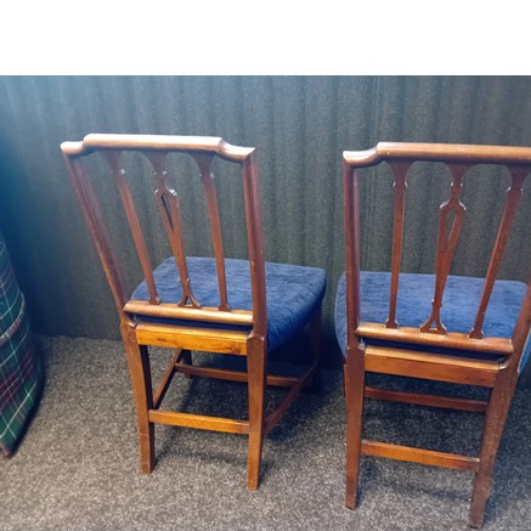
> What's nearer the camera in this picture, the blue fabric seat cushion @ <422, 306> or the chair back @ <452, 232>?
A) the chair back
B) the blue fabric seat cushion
A) the chair back
